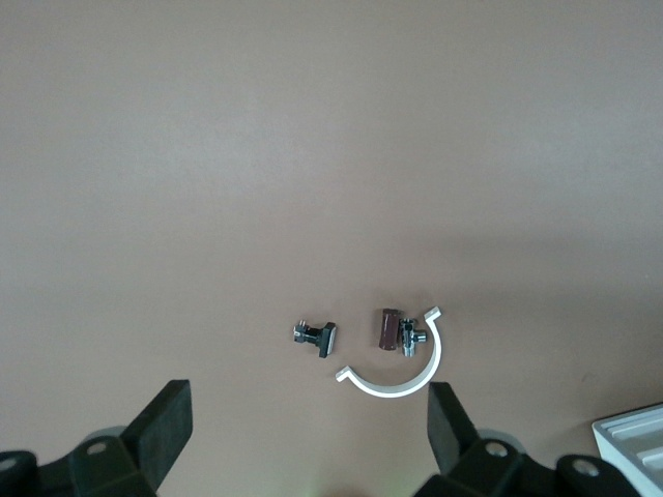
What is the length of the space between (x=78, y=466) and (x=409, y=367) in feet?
1.984

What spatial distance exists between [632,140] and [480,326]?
0.355 meters

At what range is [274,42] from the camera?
23.16 inches

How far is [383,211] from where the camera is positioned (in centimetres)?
62.0

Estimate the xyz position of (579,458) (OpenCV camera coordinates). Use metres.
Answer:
(0.062, 0.052, 0.101)

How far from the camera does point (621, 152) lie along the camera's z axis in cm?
58.9

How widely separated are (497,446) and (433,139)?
0.552 metres

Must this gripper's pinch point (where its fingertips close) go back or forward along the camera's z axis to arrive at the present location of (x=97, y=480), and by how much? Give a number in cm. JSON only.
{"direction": "back", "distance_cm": 7.1}

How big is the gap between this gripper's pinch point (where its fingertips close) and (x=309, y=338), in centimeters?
48.4

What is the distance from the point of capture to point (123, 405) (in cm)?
69.6

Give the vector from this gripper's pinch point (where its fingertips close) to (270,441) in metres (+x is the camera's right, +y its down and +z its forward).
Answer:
(-0.101, 0.265, 0.529)

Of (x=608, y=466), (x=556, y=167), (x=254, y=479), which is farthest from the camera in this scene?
(x=254, y=479)

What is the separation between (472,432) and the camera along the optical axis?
0.380 ft

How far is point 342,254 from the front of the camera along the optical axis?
24.99 inches

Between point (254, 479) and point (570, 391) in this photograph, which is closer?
point (570, 391)

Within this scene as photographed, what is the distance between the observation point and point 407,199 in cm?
61.5

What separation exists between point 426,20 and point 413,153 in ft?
0.619

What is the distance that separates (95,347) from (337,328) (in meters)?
0.416

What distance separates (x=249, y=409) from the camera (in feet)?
2.250

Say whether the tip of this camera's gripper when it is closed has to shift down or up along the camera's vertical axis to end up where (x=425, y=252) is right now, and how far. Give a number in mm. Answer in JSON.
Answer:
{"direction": "up", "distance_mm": 63}

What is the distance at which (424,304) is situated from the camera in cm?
64.1

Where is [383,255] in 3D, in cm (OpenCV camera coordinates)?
(7.7, 0.4, 63.1)

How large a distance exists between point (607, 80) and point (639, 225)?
0.724 ft

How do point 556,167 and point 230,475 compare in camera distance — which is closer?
point 556,167

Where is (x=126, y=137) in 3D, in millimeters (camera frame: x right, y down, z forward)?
(-324, -181, 622)

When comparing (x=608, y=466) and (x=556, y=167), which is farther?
(x=556, y=167)

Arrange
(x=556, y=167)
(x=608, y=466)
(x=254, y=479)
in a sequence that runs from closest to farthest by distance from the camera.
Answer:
(x=608, y=466)
(x=556, y=167)
(x=254, y=479)
